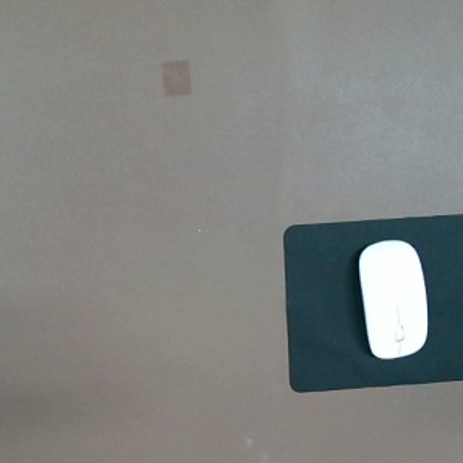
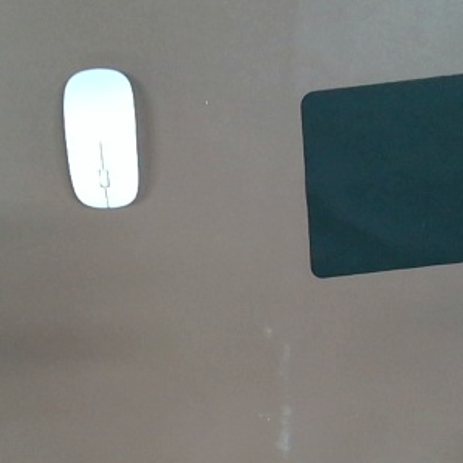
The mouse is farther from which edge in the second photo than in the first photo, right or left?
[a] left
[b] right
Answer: [b] right
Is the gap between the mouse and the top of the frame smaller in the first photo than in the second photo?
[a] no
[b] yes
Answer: [a] no
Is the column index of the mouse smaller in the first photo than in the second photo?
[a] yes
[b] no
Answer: [b] no
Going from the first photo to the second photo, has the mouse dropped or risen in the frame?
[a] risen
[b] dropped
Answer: [a] risen
